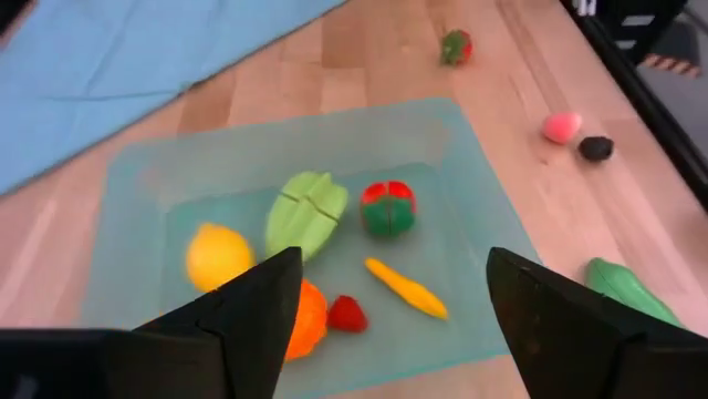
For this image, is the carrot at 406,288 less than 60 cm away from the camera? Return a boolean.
True
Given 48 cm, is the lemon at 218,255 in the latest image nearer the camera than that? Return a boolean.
True
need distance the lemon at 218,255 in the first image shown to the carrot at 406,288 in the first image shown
It comes to 12.7 cm.
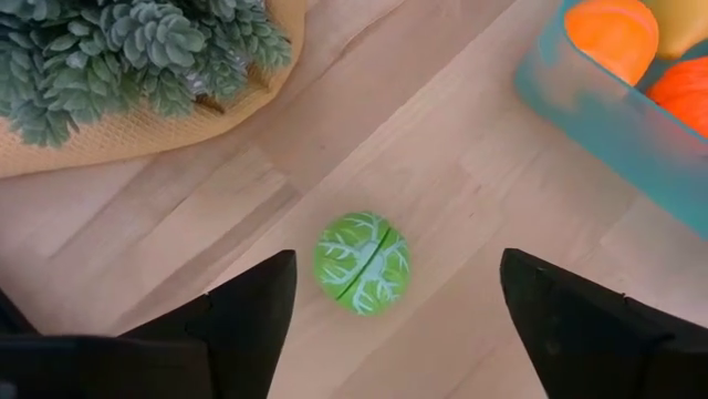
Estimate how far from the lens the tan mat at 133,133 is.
It's roughly 18.1 cm from the lens.
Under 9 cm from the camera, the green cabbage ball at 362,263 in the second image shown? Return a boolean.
False
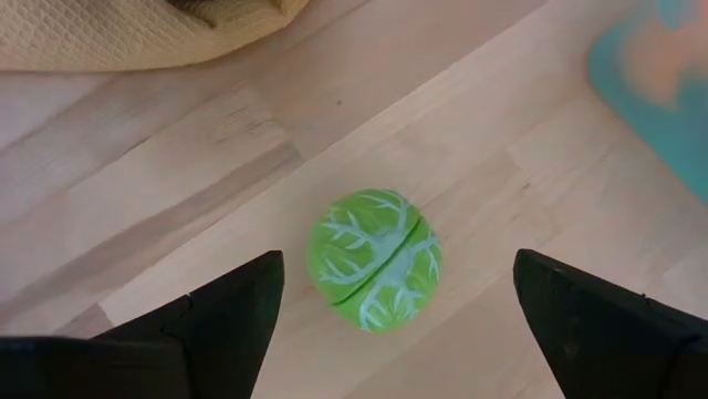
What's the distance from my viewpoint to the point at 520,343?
Somewhere near 15.4 cm.
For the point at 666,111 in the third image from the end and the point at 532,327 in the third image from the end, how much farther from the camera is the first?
29.1 cm, approximately.
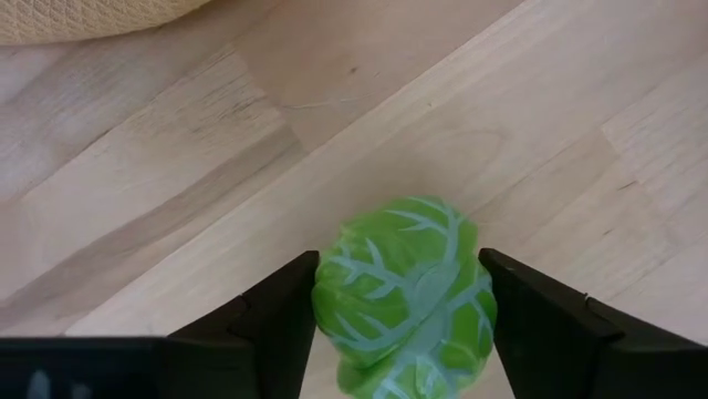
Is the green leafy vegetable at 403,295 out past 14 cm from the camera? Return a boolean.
False
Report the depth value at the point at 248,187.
About 11.1 cm from the camera.
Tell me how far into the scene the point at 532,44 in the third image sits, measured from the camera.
16.8 cm from the camera.
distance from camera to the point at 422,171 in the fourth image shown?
The point at 422,171 in the fourth image shown sits about 10.9 cm away.
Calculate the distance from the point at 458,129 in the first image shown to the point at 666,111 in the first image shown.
Just about 26.3 cm.
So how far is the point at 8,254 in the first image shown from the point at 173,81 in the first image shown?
Straight line: 21.1 cm.
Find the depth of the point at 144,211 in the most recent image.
It's about 11.2 cm away.
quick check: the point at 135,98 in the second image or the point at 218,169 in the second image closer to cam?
The closer one is the point at 135,98 in the second image.
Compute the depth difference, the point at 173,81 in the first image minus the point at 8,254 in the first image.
Looks like 10.5 cm.
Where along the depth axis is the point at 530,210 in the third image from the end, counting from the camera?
Approximately 20.8 cm.
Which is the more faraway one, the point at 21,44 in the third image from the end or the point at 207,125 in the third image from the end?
The point at 207,125 in the third image from the end, by depth.
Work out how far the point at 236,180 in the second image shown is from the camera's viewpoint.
Roughly 19.3 cm.
